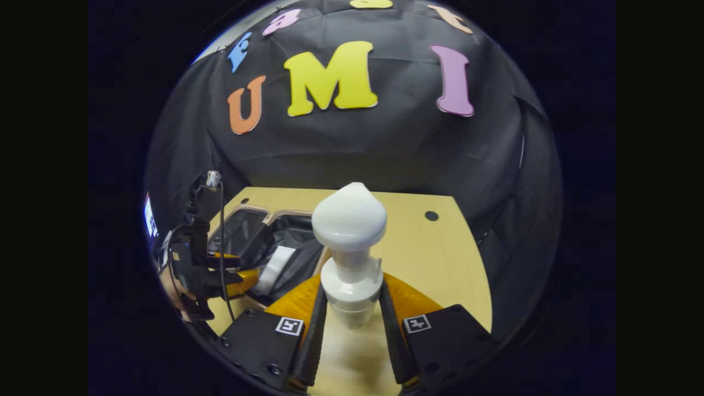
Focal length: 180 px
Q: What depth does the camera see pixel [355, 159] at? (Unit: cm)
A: Somewhere near 70.2 centimetres.
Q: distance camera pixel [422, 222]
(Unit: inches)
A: Roughly 22.3 inches.
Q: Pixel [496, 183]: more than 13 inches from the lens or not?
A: Yes.
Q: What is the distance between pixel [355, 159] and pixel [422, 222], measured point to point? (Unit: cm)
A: approx 38.2 centimetres
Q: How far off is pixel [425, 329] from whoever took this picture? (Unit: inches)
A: It's 2.4 inches away.
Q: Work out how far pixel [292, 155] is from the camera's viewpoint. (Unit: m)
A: Approximately 0.732 metres.
